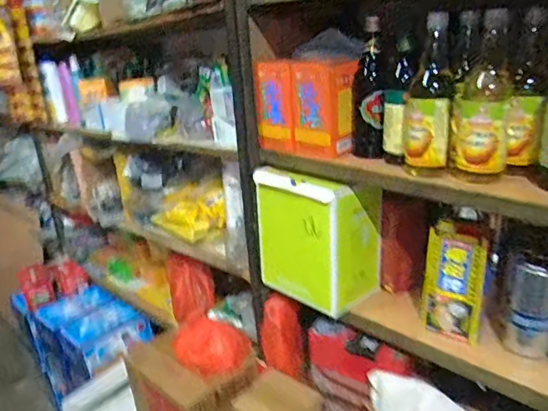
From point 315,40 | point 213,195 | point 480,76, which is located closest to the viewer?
point 480,76

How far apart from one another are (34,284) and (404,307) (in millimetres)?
1442

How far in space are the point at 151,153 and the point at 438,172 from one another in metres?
0.993

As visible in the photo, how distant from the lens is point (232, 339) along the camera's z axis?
1.207 m

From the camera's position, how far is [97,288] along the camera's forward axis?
1.916m

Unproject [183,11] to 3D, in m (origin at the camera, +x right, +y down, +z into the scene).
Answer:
(-0.208, -0.449, 1.111)

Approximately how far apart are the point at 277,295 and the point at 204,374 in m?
0.273

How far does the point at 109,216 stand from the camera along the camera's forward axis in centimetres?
164.2

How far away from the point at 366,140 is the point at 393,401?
18.82 inches

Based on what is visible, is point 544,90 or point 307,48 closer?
point 544,90

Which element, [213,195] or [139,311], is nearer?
[213,195]

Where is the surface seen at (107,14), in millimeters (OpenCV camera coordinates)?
(-447, -512, 1290)

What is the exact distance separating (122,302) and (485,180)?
143.7 cm

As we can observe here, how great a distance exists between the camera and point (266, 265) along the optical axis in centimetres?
107.1

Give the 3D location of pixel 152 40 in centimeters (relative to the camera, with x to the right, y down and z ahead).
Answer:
(-44.7, -60.9, 177.4)

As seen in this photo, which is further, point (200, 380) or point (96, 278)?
point (96, 278)

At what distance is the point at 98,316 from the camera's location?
1.707m

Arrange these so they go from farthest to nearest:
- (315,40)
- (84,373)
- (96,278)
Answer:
(96,278) → (84,373) → (315,40)

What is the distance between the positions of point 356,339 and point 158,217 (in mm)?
751

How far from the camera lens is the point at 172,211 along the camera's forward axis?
1.406 m

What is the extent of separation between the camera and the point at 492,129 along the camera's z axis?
714mm

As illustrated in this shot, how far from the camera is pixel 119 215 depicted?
1.621 m

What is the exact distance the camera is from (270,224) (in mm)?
1014
